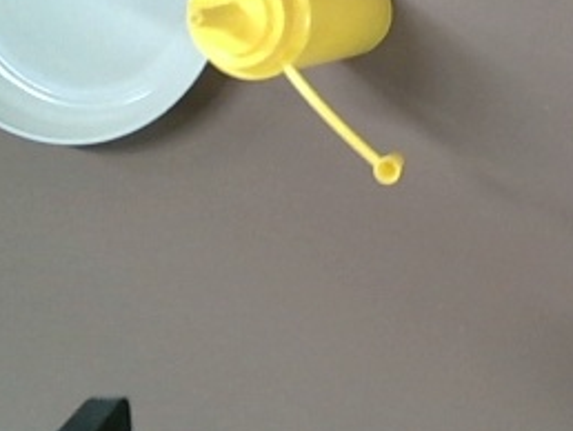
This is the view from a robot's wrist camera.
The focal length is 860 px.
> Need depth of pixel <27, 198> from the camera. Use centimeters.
54.9 centimeters or so.
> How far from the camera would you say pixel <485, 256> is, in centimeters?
Its depth is about 45.8 centimeters.
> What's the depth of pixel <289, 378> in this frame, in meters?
Close to 0.520 meters.
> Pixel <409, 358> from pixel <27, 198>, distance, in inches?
Roughly 9.7 inches.
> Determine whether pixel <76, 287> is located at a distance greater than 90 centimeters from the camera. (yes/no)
no
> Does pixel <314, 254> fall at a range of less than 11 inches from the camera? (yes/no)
no
